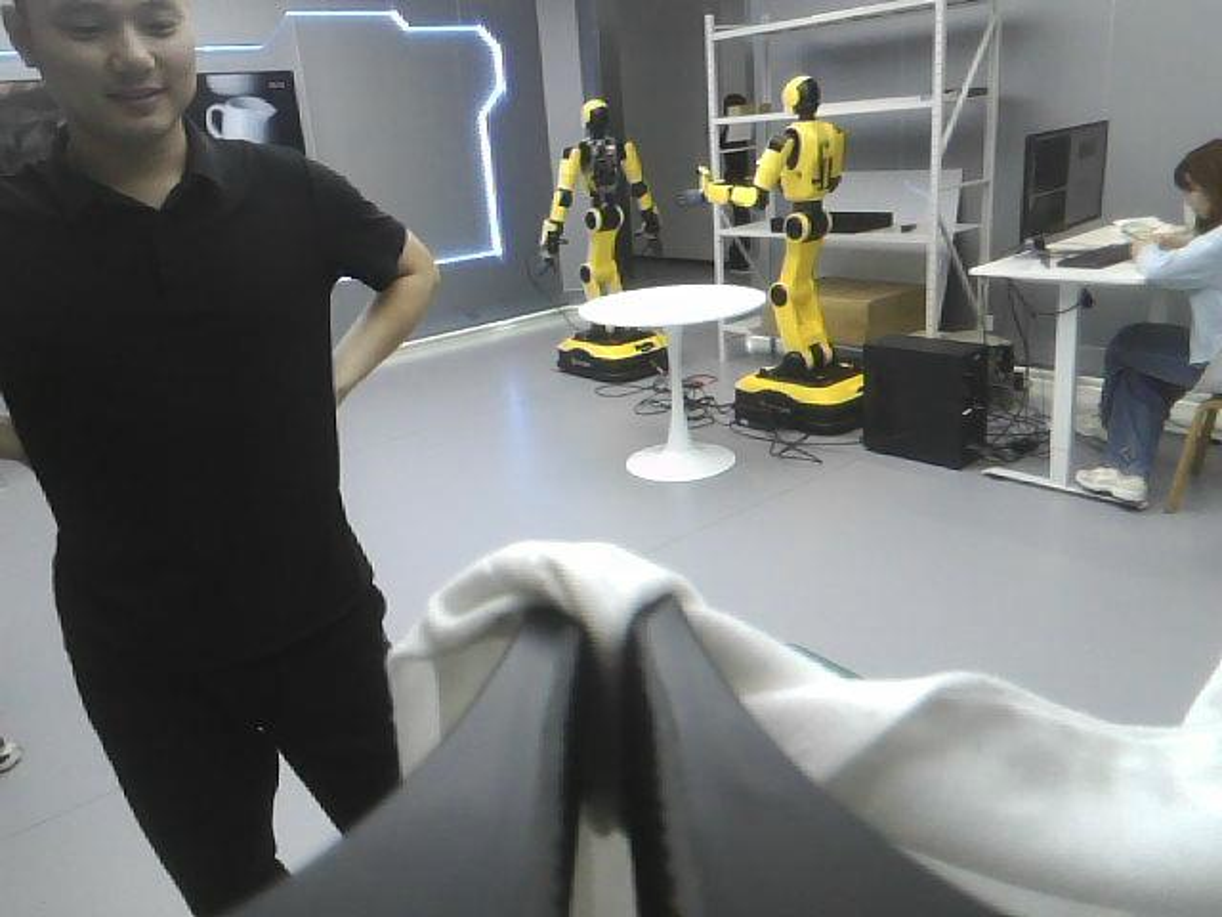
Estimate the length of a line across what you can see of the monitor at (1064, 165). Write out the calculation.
Physical size ≈ 34.5 cm
Edge pixels: (1061, 232), (1067, 129)
Size in the image = √((1067 - 1061)² + (232 - 129)²) = 103 px
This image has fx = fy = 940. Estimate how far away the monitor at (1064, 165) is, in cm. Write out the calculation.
Distance = focal length × physical size / size in the image = 940 × 34.5 / 103 = 314.9 cm
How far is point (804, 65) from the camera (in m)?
5.034
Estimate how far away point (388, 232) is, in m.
1.204
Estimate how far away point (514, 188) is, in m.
6.126
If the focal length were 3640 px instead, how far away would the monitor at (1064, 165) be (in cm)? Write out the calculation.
Distance = focal length × physical size / size in the image = 3640 × 34.5 / 103 = 1219.2 cm
